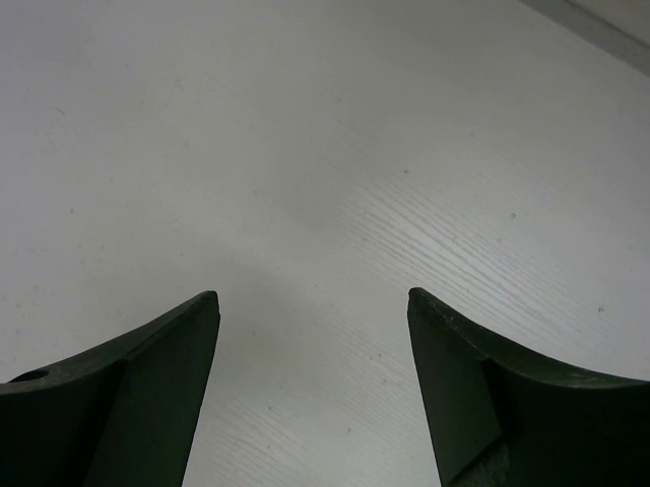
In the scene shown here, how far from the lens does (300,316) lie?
0.979 ft

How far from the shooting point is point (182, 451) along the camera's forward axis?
11.1cm

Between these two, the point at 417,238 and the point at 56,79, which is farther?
the point at 56,79

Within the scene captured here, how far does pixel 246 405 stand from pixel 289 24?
0.969 feet

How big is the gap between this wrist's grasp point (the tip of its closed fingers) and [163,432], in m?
0.068

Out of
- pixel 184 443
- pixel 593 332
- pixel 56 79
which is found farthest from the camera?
pixel 56 79

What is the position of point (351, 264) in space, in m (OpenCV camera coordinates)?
(0.018, 0.013, 0.299)

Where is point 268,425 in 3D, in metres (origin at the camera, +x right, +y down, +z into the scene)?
(-0.043, 0.132, 0.294)

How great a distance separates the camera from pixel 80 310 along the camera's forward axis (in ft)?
1.006

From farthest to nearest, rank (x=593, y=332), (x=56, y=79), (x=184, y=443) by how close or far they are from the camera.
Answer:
(x=56, y=79), (x=593, y=332), (x=184, y=443)

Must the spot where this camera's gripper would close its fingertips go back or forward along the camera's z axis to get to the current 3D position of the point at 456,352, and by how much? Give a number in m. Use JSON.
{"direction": "back", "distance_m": 0.056}

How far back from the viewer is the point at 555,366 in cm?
7.6

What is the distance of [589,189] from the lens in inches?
11.63

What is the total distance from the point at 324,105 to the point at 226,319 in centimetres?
17.9

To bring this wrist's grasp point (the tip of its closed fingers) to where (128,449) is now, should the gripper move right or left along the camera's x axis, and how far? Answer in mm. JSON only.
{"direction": "left", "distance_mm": 35}

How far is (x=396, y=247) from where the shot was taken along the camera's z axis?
0.299 meters

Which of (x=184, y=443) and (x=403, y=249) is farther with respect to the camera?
(x=403, y=249)

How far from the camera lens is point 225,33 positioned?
317 mm

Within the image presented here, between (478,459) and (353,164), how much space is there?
9.73 inches

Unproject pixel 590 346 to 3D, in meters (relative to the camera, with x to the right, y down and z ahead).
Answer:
(0.191, 0.073, 0.288)

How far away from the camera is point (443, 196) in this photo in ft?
0.984

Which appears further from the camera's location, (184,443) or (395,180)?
(395,180)

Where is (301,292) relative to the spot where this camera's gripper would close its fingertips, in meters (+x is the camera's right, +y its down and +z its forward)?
(-0.014, 0.015, 0.151)

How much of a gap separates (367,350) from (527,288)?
0.126 meters

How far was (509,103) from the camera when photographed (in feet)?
0.993

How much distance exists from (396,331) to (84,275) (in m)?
0.242

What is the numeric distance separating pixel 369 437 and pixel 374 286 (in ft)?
0.360
